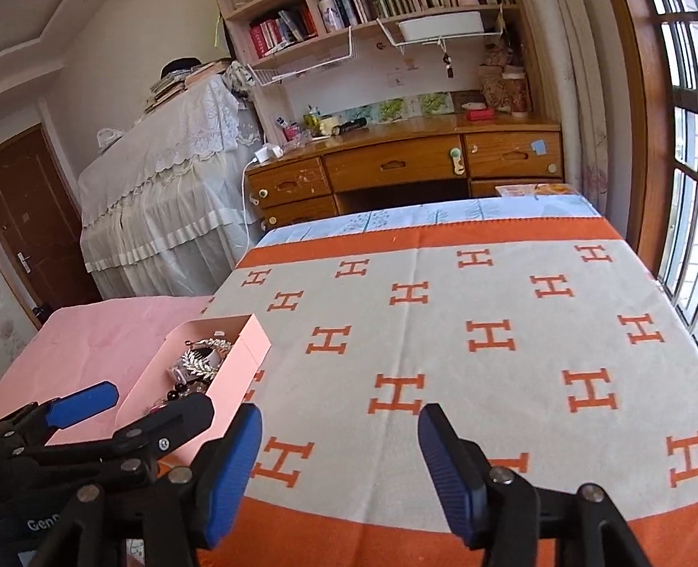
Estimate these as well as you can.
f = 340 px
which farther point [139, 329] or point [123, 381] = Point [139, 329]
Euclidean point [139, 329]–point [123, 381] = 220 mm
viewer distance to point [295, 220] = 1345 mm
sensor-to-point [363, 356] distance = 331 mm
point [334, 347] z distance from camera = 354 mm
range to point [69, 284] = 2343 mm
spatial distance point [331, 76] to point [69, 284] = 2877 mm
point [295, 220] → point [334, 347] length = 1064 mm
